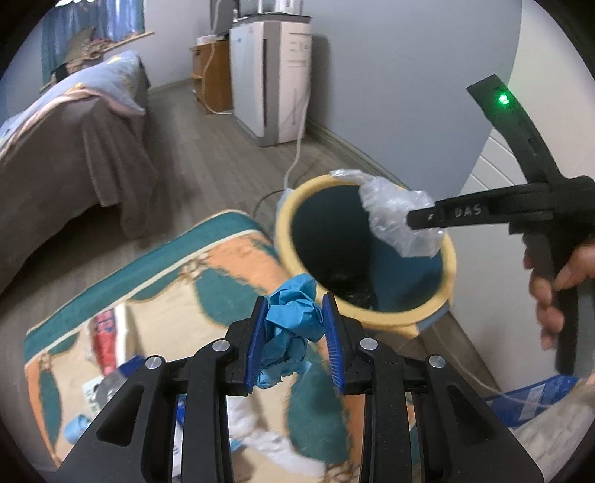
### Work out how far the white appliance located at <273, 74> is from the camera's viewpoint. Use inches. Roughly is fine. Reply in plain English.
It's about 27 inches away.

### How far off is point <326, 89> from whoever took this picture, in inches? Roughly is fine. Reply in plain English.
Maybe 31 inches.

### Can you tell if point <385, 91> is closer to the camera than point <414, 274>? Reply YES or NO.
NO

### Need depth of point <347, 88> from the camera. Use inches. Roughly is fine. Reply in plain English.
Roughly 28 inches.

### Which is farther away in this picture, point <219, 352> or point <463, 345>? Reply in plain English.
Point <463, 345>, it's more distant.

